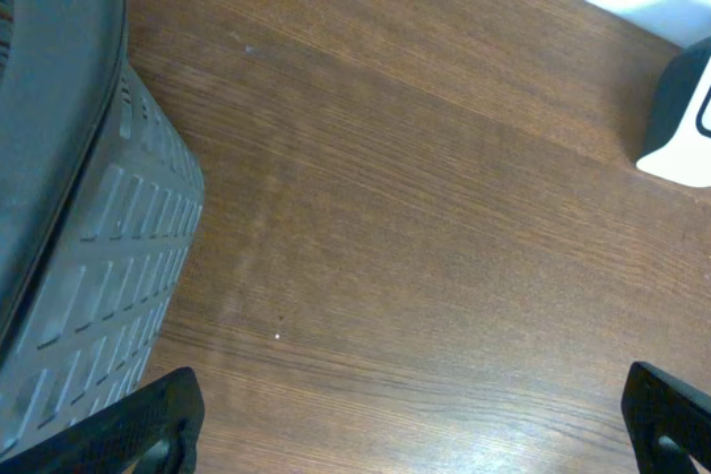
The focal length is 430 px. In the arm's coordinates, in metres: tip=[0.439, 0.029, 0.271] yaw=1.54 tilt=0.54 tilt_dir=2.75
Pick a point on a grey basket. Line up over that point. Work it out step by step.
Grey basket: at (86, 336)
Going straight down, the gripper lands at: (347, 291)
Error right in the picture ≈ -0.113 m
Error up in the picture ≈ -0.003 m
Picture right, in the arm's axes = (cos(yaw), sin(yaw)) = (cos(1.54), sin(1.54)) = (0.031, 1.000)
Picture up, in the arm's axes = (-sin(yaw), cos(yaw)) = (-1.000, 0.031)
Move = error right * picture right + error up * picture up = -0.113 * (0.031, 1.000) + (-0.003) * (-1.000, 0.031) = (-0.001, -0.113) m
Target = tip + move = (0.439, 0.029) + (-0.001, -0.113) = (0.438, -0.084) m
Length of the move = sqrt((-0.001)^2 + (-0.113)^2) = 0.113 m
Already lined up (within 0.02 m)? 0.113 >= 0.02, so no
